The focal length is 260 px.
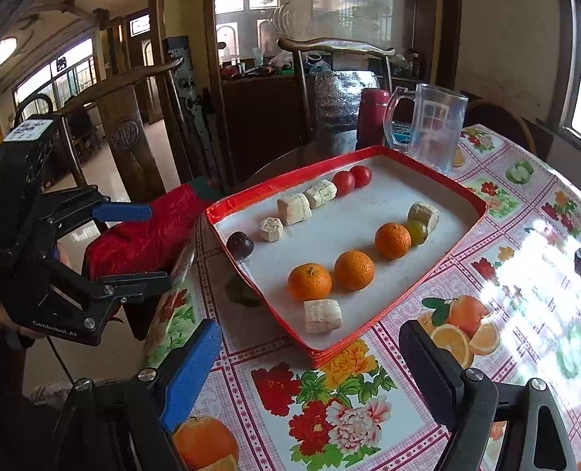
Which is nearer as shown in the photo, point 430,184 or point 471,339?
point 471,339

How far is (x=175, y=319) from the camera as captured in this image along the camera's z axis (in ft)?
0.679

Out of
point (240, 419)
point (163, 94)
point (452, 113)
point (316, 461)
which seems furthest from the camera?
point (163, 94)

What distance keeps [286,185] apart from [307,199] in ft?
0.133

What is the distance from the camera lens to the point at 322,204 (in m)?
0.315

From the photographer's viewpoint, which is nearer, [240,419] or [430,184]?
[240,419]

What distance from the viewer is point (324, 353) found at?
0.487 ft

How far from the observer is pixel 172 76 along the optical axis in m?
0.617

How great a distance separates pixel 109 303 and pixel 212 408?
102mm

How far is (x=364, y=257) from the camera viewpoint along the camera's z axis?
0.209m

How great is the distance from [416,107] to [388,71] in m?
0.624

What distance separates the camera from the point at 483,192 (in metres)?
0.330

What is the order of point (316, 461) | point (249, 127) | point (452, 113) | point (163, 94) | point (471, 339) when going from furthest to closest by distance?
point (249, 127), point (163, 94), point (452, 113), point (471, 339), point (316, 461)

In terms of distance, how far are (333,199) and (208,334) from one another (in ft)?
0.836

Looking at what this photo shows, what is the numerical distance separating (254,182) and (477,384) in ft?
1.403

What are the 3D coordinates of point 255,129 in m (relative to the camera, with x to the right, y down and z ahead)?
(-0.175, -0.524, 1.176)

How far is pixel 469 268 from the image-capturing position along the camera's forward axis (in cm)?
22.5

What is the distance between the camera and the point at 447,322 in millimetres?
183

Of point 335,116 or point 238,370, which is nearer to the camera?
point 238,370

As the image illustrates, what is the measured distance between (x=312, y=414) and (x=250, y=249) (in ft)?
0.527

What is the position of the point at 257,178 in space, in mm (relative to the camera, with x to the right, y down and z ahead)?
(-59, -102, 448)

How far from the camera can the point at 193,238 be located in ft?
0.993

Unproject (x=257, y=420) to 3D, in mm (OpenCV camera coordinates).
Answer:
(-25, 126, 141)
